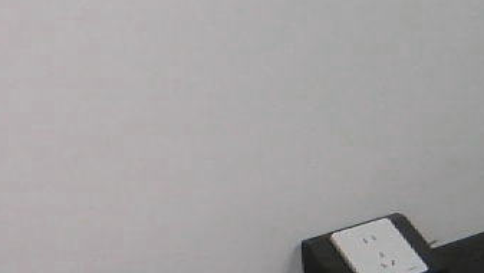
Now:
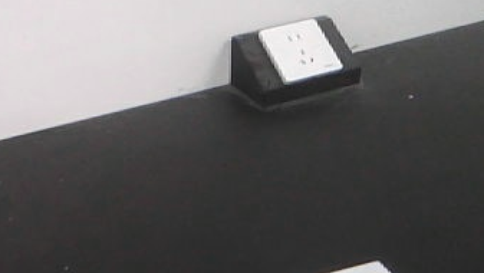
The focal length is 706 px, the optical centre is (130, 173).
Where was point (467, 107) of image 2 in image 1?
out of view
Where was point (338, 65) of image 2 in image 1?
[422, 267]
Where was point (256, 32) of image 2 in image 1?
[327, 235]
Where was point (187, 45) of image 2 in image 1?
[256, 253]
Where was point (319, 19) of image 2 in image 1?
[392, 217]
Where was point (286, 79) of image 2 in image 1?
out of view
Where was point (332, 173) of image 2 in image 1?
out of view
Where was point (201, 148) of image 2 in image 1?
out of view
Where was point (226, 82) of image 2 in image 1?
out of view
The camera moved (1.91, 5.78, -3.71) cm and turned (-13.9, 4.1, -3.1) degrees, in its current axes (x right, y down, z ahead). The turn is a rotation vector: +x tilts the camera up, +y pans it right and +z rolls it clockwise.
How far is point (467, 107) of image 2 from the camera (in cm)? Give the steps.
Same point in image 1: out of view, so can't triangulate
Estimated depth ≈ 86.4 cm
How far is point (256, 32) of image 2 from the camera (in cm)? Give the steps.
Same point in image 1: (327, 235)
Lens distortion: small
With the camera's turn undone = (327, 235) rotated by (13.9, -4.1, 3.1) degrees = (275, 72)
Shift in y = 72 - 32 = 40 px
Pixels from centre = 72 - 173 = -101 px
Depth = (focal length * move down - pixels from centre * move ahead) / shift = (706 * 5.78 - (-101) * (-3.71)) / 40 = (4080.68 - 374.71) / 40 = 3705.97 / 40 = 92.6 cm
